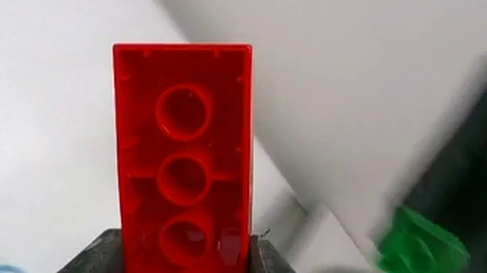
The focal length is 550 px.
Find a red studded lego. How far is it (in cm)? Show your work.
Pixel: (182, 94)
Edges: (118, 174), (251, 174)
Span in the image = 251 - 118 = 133 px
Actual span ~ 3.2 cm
Depth = focal length * actual span / span in the image = 550 * 3.2 / 133 = 13.2 cm
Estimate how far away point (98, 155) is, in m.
0.594
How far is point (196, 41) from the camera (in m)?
0.866
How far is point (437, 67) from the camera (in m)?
0.711
